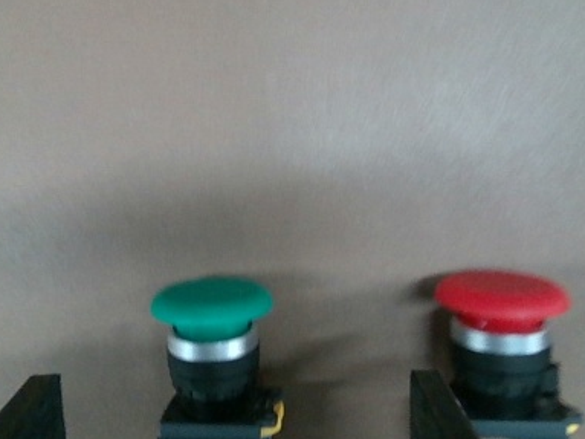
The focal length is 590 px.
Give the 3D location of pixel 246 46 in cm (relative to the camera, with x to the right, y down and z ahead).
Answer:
(-1.6, -6.0, 19.9)

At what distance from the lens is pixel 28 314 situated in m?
0.216

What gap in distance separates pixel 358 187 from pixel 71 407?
5.15 inches

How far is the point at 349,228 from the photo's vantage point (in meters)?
0.203

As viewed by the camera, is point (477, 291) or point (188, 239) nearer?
point (477, 291)

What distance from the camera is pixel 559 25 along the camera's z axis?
19.1 centimetres

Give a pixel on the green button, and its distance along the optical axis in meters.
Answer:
(213, 395), 0.186 meters

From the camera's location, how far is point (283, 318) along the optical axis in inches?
8.23

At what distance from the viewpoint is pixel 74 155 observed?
0.683 feet

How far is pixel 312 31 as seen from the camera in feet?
0.647

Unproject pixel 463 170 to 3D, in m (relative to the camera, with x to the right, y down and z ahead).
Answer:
(0.057, -0.017, 0.198)

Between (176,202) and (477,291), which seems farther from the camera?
(176,202)

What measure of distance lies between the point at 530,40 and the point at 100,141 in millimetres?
151

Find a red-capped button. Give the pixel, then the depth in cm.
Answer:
(500, 352), 17.7 cm

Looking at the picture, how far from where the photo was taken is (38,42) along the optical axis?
8.06 inches

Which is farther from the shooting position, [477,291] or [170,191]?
[170,191]

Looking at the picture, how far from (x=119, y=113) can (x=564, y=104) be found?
0.496 ft

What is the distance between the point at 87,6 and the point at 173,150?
60mm

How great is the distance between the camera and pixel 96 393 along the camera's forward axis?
21.7 centimetres
